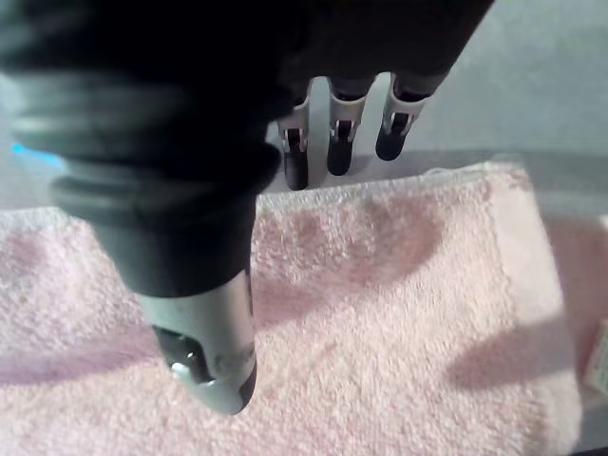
Is it the case that the surface at (341, 353) is closer to the camera than the surface at (192, 191)?
No

The surface at (465, 28) is how far from the camera? In inches, please.
2.5 in

the surface at (211, 332) further from lens than the surface at (57, 113)
Yes

how far away is the surface at (266, 147) from the camera in this shot
In inches, please.
2.4 in

